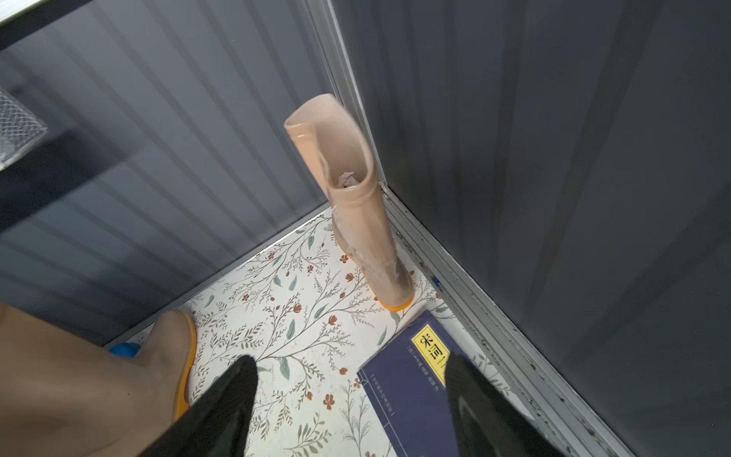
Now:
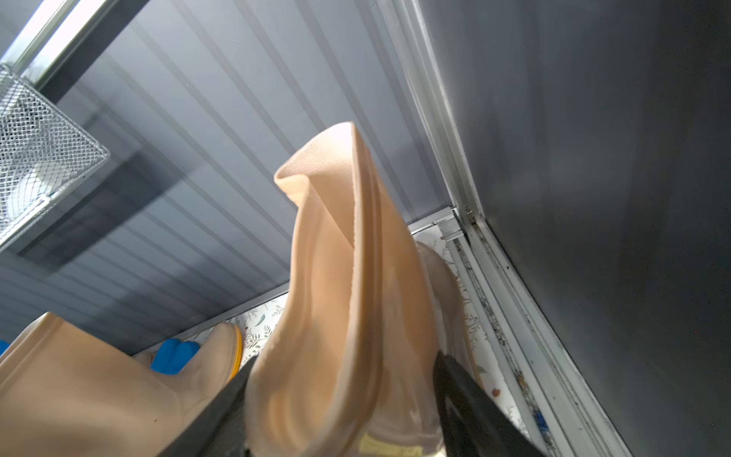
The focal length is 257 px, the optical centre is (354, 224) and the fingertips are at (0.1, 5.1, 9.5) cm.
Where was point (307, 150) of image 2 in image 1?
[306, 107]
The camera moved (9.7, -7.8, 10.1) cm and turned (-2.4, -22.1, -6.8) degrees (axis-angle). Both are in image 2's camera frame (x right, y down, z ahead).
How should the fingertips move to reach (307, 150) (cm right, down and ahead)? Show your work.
In image 1: (306, 107)
Lens distortion: small
With the camera's turn undone = (306, 107) rotated by (2.4, 22.1, 6.8) degrees = (422, 93)
Parallax in x = 422 - 307 = 115 px
Pixels from centre = 422 - 354 = 68 px
Depth = (focal length × move right - pixels from centre × move ahead) / parallax = (257 × 9.7 - 68 × 10.1) / 115 = (2492.9 - 686.8) / 115 = 1806.1 / 115 = 15.7 cm
Right of the camera ≈ -2.9 cm
Down from the camera ≈ -4.2 cm
From the fingertips = (right, down, depth) - fingertips = (-2.9, -4.2, 15.7) - (0.1, 5.1, 9.5) = (-3.0, -9.3, 6.2) cm
Is that point where the fingertips would close? no
